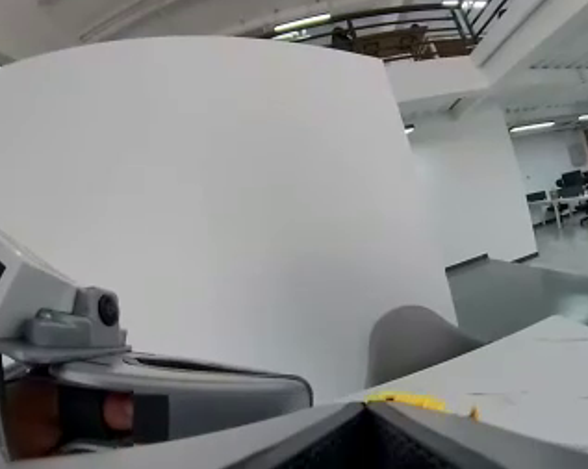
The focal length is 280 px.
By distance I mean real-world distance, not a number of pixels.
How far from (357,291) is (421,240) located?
1.440ft

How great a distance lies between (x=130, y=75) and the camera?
148.8 cm

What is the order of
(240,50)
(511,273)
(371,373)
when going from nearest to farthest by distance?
(371,373) → (240,50) → (511,273)

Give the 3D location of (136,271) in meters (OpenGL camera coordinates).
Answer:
(-0.777, -0.164, -1.341)

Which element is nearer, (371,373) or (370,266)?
(371,373)

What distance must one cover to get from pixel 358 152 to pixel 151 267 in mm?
1160

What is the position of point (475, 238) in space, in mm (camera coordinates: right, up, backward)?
(2841, -2, -3832)

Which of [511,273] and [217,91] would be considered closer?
[217,91]

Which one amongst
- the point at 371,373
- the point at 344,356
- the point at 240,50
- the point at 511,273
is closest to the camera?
the point at 371,373

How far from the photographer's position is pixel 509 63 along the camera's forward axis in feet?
7.173

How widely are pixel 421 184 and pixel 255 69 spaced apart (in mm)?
3386

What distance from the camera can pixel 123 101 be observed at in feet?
4.777

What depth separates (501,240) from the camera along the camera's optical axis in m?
3.725

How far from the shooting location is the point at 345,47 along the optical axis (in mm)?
3189

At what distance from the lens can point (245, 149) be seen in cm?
140.0

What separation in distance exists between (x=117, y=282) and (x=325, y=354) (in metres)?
1.085

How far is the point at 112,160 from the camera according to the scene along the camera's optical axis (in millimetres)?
1411

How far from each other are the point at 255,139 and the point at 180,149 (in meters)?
0.375

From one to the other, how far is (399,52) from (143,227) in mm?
3789

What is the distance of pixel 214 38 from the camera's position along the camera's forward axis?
1532 millimetres

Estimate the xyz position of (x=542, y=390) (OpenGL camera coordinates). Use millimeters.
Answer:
(457, -292, -345)

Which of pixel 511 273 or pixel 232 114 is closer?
pixel 232 114

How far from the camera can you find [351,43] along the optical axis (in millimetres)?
3134
